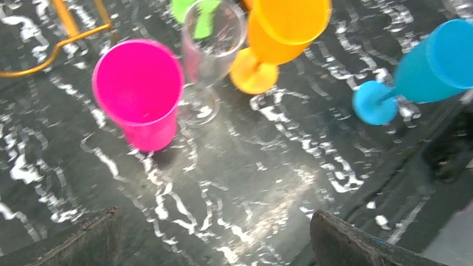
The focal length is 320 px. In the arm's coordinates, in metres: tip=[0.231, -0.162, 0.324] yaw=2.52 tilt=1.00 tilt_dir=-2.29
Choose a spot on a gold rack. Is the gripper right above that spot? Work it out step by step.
Gold rack: pixel (65, 15)
Spot straight below the gripper: (187, 213)
Offset right in the image: about -0.166 m
Offset up in the image: about 0.255 m
Image right, in the arm's axes = (cos(yaw), sin(yaw)) = (cos(2.52), sin(2.52)) = (-0.813, 0.582)
Image up, in the arm's axes = (-sin(yaw), cos(yaw)) = (-0.582, -0.813)
Move = offset right * image right + offset up * image up = -0.166 * (-0.813, 0.582) + 0.255 * (-0.582, -0.813) = (-0.013, -0.304) m
Goal = tip + move = (0.231, -0.162) + (-0.013, -0.304) = (0.218, -0.466) m
Length of the move = sqrt((-0.013)^2 + (-0.304)^2) = 0.304 m
Lined up (within 0.02 m)? 0.304 >= 0.02, so no
